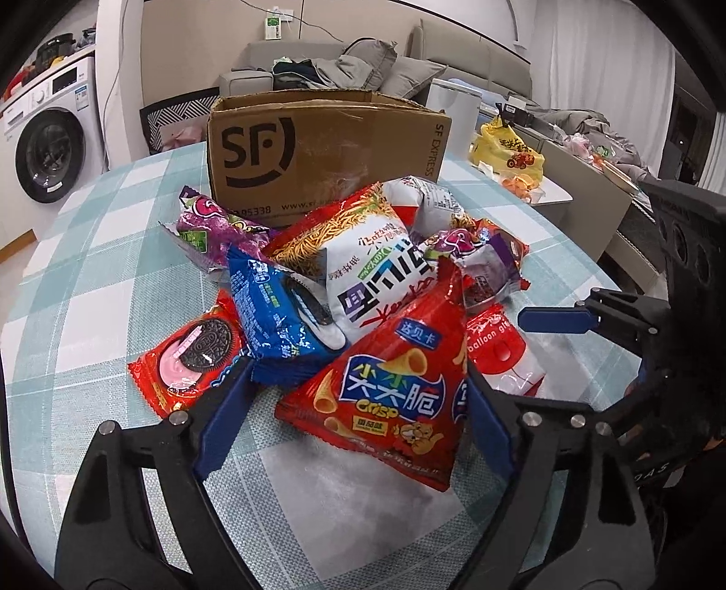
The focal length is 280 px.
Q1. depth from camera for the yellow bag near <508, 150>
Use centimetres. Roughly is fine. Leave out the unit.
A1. 78

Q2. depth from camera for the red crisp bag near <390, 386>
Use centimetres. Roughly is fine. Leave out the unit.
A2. 10

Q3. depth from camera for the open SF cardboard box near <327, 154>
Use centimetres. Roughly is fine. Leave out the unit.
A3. 23

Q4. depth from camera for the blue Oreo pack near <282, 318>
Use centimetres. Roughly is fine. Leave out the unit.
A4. 13

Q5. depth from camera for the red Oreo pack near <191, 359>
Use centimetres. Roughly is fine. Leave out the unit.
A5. 13

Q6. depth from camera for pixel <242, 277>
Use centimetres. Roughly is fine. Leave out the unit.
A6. 14

